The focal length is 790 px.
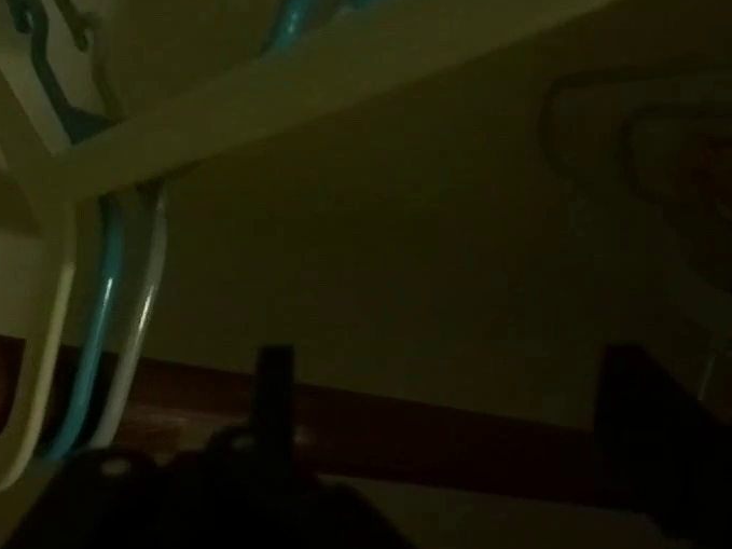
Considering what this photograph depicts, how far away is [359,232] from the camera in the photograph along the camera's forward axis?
0.572 metres

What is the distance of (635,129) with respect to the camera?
0.612 meters

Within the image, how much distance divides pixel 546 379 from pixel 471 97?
24.0 centimetres

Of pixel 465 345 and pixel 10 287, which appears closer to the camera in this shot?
pixel 10 287

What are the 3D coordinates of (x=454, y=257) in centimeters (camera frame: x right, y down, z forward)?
(6.5, -1.3, 60.1)

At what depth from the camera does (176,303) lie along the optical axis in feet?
1.758

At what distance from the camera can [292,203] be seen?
0.549 m

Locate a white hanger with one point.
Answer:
(140, 312)

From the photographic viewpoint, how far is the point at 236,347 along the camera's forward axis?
1.833ft

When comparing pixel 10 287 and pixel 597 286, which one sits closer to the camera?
pixel 10 287

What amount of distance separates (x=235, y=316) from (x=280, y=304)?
0.110 ft

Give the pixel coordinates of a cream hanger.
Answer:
[258, 117]

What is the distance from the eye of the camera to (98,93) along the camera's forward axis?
0.456 meters

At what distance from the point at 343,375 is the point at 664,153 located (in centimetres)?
29.9

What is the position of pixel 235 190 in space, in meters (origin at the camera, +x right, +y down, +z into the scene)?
(-0.089, -0.057, 0.533)

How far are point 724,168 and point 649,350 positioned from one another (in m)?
0.168

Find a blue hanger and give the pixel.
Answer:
[97, 318]

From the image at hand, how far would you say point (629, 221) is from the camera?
0.648 metres

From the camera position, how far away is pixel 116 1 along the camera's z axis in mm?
463
